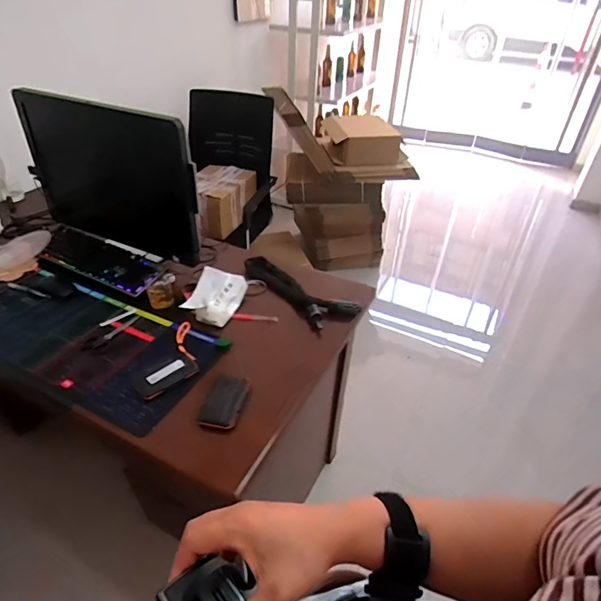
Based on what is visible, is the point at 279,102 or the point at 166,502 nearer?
the point at 166,502

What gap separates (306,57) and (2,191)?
5.993 ft

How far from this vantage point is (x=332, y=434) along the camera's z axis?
1523 mm

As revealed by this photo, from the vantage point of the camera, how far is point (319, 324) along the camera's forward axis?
1039 millimetres

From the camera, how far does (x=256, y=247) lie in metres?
2.12

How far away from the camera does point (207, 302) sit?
1033 millimetres

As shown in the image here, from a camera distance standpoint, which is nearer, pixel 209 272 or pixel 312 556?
pixel 312 556

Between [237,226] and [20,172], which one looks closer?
[20,172]

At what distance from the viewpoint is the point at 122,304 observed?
3.594ft

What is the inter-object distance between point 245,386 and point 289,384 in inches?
9.26

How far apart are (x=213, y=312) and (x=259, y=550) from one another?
751 mm

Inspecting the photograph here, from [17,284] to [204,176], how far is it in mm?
1057

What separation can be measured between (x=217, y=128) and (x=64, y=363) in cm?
157.6

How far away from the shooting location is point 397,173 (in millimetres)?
2105

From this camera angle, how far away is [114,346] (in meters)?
0.99

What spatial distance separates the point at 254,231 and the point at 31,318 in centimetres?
134.1

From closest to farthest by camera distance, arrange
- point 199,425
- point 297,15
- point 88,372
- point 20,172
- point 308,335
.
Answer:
point 199,425, point 88,372, point 308,335, point 20,172, point 297,15

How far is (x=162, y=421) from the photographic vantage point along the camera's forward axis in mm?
830

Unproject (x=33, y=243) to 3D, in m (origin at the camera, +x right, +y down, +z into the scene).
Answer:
(-0.805, -0.172, 1.280)

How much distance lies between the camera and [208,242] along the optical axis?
52.91 inches

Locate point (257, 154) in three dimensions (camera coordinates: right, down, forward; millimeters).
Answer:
(-217, -739, 2146)

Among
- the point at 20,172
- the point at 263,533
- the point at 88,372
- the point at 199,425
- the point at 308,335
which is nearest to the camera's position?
the point at 263,533

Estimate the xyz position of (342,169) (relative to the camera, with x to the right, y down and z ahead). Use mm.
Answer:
(211, -651, 2114)
